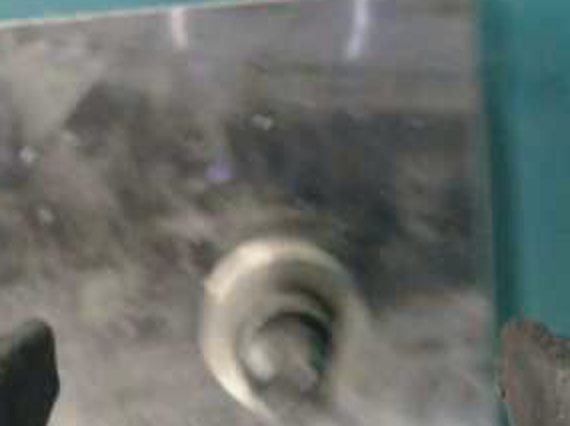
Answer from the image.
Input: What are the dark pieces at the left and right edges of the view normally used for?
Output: They look like gripper fingers, which are normally used for grasping and holding objects.
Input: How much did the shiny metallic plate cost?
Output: I can't tell the plate's price from a photo.
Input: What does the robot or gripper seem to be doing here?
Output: Approaching a round part on a shiny plate
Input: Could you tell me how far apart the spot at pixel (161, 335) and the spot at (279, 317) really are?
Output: approximately 4.5 cm
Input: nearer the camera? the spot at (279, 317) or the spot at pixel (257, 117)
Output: the spot at (279, 317)
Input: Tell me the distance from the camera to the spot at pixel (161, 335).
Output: approximately 22.0 cm
